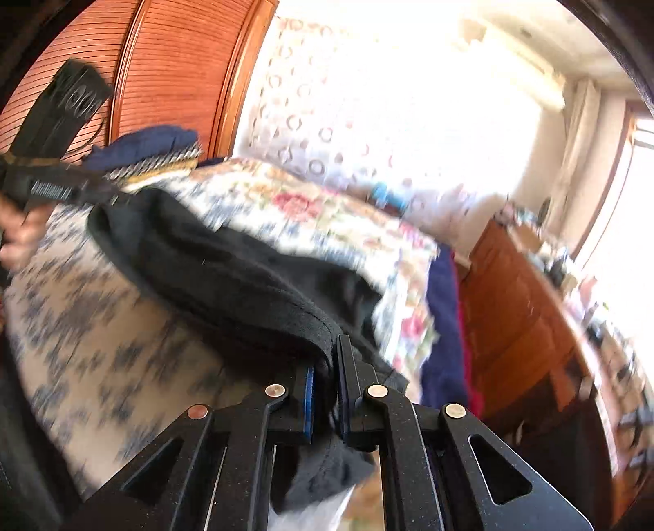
Q: From where this photo was taken, how far away is point 401,218?
A: 1.8 m
Q: Point 482,406 closer than point 210,149?
A: yes
Q: What's the depth of point 238,92 in this frame?
A: 1.6 m
Q: am i right that point 355,188 is further from camera than point 391,89
A: yes
Q: What is the distance between the camera and point 165,99?
A: 0.7 m
Q: Roughly how far is point 391,89 from point 165,99 in the actual scene?
A: 1.5 m
